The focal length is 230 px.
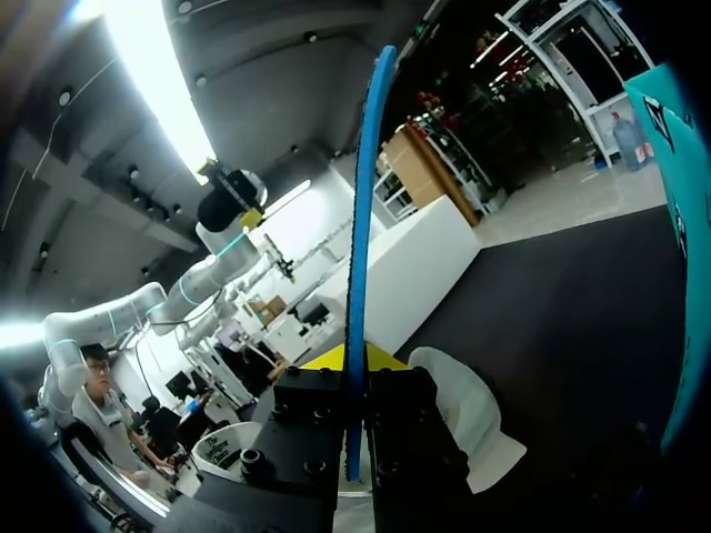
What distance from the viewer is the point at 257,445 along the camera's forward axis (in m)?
0.050

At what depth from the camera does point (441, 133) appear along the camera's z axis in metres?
2.810

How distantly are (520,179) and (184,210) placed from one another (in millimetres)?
5784

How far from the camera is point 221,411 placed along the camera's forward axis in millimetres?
1827

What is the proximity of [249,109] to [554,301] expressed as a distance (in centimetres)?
382.2

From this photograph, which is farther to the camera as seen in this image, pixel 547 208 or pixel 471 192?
pixel 471 192

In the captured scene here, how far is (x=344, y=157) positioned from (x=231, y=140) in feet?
9.224

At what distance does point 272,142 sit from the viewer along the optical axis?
3942 millimetres

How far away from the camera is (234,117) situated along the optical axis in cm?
258.9

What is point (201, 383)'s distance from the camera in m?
1.638

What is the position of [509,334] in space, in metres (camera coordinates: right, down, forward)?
(0.175, 0.084, 0.221)

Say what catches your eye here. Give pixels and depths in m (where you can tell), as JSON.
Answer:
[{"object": "shoe", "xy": [472, 416]}, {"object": "insole", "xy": [363, 200], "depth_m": 0.088}, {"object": "teal shoebox", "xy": [678, 222]}]

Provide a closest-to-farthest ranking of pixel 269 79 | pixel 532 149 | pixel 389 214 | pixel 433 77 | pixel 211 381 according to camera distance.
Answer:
pixel 211 381 → pixel 269 79 → pixel 532 149 → pixel 433 77 → pixel 389 214

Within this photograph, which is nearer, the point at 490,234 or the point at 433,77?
the point at 490,234

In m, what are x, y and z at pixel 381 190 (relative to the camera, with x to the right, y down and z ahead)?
(0.538, -1.601, 5.081)

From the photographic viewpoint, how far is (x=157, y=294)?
54.4cm

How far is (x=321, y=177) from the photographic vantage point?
5024 mm

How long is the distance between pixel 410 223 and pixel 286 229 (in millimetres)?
4600
